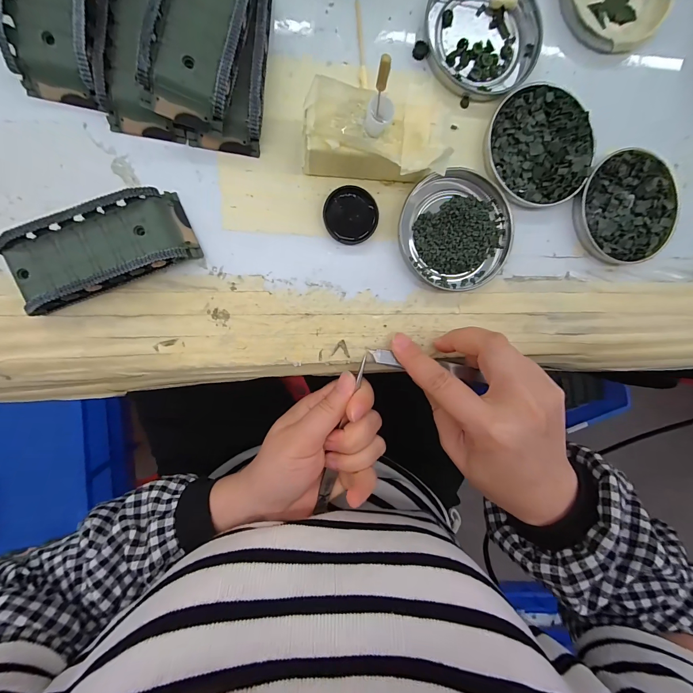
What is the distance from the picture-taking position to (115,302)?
0.196 meters

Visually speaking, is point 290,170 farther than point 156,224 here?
Yes

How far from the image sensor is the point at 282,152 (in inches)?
8.23

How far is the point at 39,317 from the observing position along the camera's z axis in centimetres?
18.8

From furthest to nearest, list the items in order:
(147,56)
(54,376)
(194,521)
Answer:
1. (194,521)
2. (54,376)
3. (147,56)

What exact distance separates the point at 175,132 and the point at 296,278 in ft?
0.368

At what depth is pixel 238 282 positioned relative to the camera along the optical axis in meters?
0.211

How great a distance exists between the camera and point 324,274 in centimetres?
21.8

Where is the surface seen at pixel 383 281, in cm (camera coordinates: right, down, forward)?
(2.6, -4.5, 22.2)

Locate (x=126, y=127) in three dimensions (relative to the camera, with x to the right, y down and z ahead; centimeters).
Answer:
(-13.2, -13.1, 19.4)

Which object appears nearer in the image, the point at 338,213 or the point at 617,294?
the point at 338,213

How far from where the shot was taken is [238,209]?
0.208 metres

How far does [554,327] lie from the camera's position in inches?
9.43

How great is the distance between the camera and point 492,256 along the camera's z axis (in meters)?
0.231

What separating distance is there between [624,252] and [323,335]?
0.742ft

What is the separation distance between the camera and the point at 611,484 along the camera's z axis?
20.9 centimetres

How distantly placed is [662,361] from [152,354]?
1.246 ft

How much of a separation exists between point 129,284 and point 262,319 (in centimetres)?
8.2

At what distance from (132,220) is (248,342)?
3.76 inches

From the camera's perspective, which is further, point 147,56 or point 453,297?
point 453,297

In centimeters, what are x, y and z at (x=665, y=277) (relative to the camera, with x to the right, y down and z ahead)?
(24.7, -5.3, 25.1)

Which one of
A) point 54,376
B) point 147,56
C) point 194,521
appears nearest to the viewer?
point 147,56

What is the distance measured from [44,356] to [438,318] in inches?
9.91
